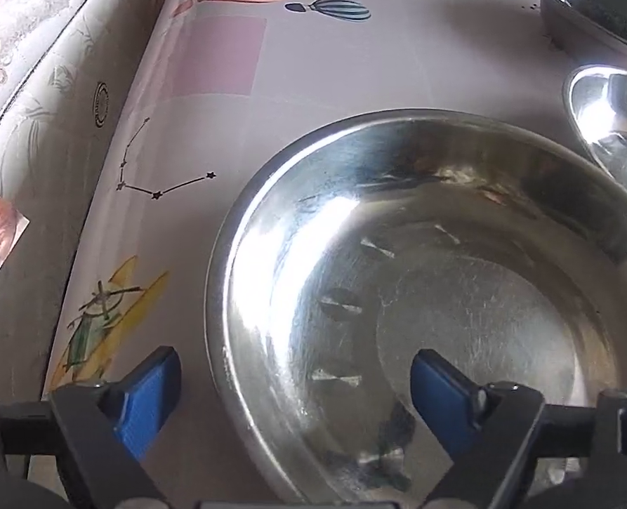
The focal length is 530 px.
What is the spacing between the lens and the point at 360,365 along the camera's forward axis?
0.546 feet

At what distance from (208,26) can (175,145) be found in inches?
5.18

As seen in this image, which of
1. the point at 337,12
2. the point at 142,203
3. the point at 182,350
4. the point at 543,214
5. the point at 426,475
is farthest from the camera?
the point at 337,12

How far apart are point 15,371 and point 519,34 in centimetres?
45.7

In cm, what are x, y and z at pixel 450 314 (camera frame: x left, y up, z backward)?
(-4.9, -2.2, -18.3)

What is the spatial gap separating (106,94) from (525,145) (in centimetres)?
41.6

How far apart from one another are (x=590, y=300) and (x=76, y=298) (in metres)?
0.213

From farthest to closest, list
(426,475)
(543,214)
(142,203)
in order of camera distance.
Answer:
(142,203)
(543,214)
(426,475)

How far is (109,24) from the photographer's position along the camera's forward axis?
448 mm

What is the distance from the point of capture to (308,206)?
18.5 cm

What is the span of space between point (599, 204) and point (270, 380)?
0.487 ft

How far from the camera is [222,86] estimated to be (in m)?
0.277

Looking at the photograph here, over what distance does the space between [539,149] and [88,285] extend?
0.639 feet

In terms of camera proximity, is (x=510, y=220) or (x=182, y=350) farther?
(x=510, y=220)

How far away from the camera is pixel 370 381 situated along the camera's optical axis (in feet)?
0.538

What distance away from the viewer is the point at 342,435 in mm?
152

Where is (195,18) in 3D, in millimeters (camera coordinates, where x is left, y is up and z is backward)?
(83, 167, -338)

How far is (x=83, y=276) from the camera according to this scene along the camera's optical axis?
0.212 m

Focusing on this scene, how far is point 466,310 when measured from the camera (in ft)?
0.607

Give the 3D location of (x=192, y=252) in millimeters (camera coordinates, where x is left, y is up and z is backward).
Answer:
(48, 1, -203)

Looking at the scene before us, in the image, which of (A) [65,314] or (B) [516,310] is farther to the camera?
(A) [65,314]

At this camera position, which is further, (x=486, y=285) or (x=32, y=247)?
(x=32, y=247)

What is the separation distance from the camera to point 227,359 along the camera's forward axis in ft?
0.436
